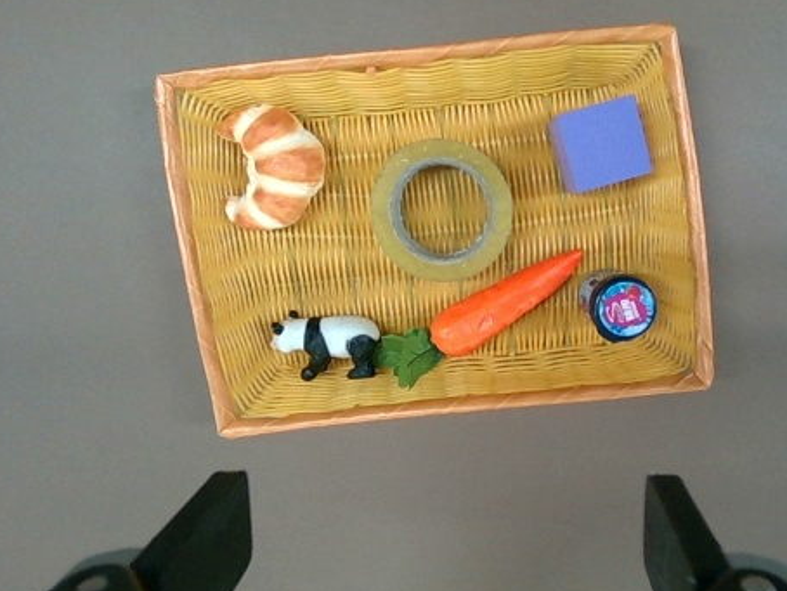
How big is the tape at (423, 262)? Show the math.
True size ≈ 10.9 cm
Opposite edges: (371, 209), (512, 209)
Apparent size = 512 − 371 = 141 px
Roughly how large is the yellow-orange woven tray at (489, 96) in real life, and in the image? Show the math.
True size ≈ 39.6 cm
Opposite edges: (183, 256), (698, 203)
Apparent size = √((698 − 183)² + (256 − 203)²) = 518 px
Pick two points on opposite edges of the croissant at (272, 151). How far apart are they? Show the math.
True size ≈ 9.6 cm
Opposite edges: (268, 105), (279, 228)
Apparent size = √((279 − 268)² + (228 − 105)²) = 123 px
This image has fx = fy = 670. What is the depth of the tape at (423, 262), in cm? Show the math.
Distance = focal length × true size / apparent size = 670 × 10.9 / 141 = 51.8 cm
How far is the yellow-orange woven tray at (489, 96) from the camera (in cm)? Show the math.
Distance = focal length × true size / apparent size = 670 × 39.6 / 518 = 51.2 cm
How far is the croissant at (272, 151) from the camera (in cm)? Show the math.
Distance = focal length × true size / apparent size = 670 × 9.6 / 123 = 52.3 cm
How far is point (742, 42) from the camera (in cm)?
56.3
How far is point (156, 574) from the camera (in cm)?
11.4
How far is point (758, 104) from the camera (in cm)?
56.8
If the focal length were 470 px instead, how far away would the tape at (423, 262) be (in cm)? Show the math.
Distance = focal length × true size / apparent size = 470 × 10.9 / 141 = 36.3 cm
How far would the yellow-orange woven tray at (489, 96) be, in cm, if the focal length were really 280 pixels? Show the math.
Distance = focal length × true size / apparent size = 280 × 39.6 / 518 = 21.4 cm
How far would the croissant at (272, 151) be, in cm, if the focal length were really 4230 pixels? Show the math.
Distance = focal length × true size / apparent size = 4230 × 9.6 / 123 = 330.1 cm
